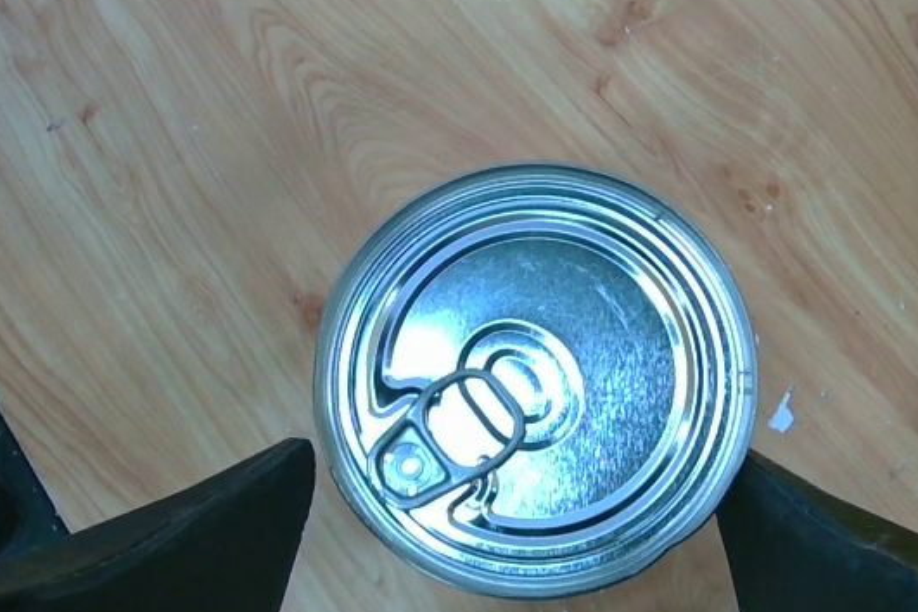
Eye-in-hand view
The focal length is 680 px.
Measured at the fingertips, my distance to the can is 3 cm.
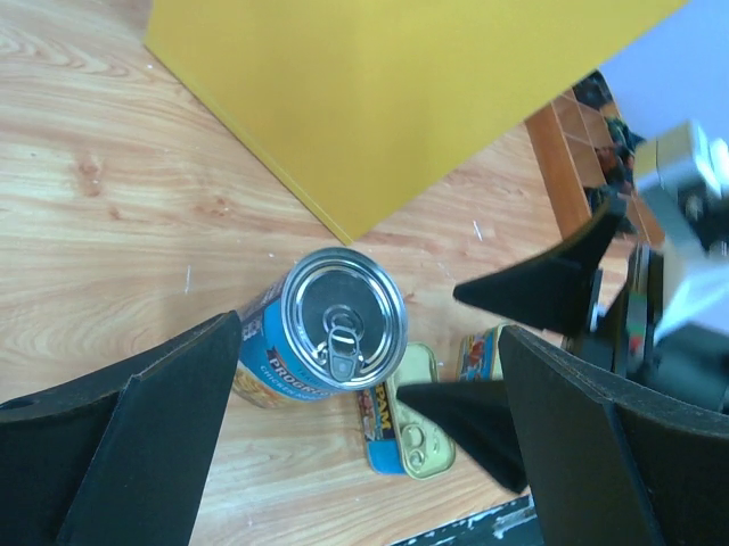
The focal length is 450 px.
Measured at the fingertips, my distance to the can @ (x=325, y=334) is 10 cm.
